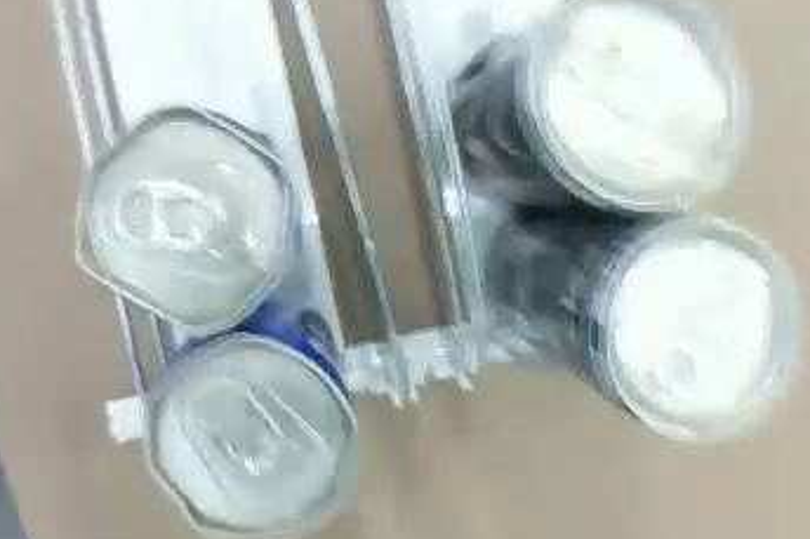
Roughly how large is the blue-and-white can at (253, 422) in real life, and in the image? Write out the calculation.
Real span ≈ 5.4 cm
Endpoints: (207, 340), (315, 530)
Span in pixels = sqrt((315 - 207)^2 + (530 - 340)^2) = 219 px
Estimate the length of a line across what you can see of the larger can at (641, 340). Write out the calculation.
Real span ≈ 4.8 cm
Endpoints: (638, 418), (646, 223)
Span in pixels = sqrt((646 - 638)^2 + (418 - 223)^2) = 195 px
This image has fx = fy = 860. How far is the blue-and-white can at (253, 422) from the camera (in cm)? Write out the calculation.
Depth = focal length * real span / span in pixels = 860 * 5.4 / 219 = 21.2 cm
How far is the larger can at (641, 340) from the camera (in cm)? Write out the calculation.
Depth = focal length * real span / span in pixels = 860 * 4.8 / 195 = 21.2 cm
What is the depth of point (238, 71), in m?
0.320
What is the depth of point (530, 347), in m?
0.342
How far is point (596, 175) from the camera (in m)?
0.189
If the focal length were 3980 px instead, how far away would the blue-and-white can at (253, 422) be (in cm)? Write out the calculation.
Depth = focal length * real span / span in pixels = 3980 * 5.4 / 219 = 98.1 cm
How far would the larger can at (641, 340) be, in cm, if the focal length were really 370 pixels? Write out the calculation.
Depth = focal length * real span / span in pixels = 370 * 4.8 / 195 = 9.1 cm
